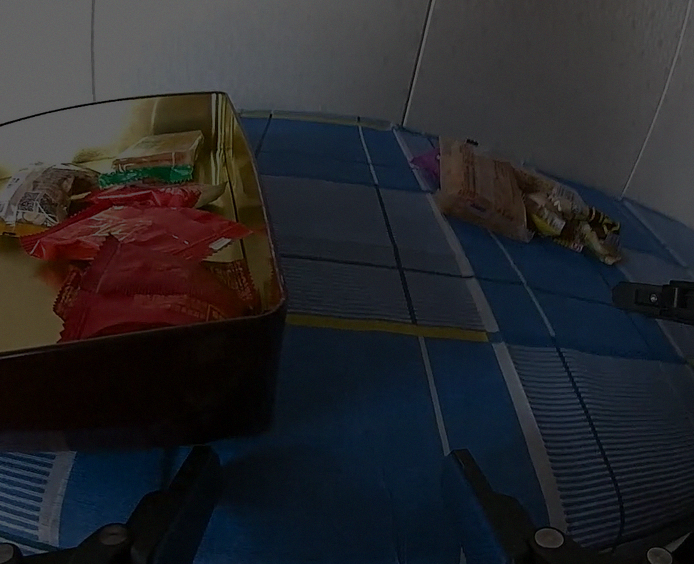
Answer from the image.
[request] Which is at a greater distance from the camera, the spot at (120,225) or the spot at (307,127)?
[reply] Probably the spot at (307,127).
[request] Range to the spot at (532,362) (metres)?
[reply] I'd estimate 0.181 m.
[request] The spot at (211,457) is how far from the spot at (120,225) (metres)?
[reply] approx 0.118 m
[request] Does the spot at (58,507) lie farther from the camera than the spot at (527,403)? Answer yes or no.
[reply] No.
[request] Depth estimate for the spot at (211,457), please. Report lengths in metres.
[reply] Roughly 0.100 m from the viewpoint.
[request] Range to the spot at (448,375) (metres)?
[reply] I'd estimate 0.165 m.
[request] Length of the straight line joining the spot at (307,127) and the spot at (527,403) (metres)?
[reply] Straight line: 0.341 m.
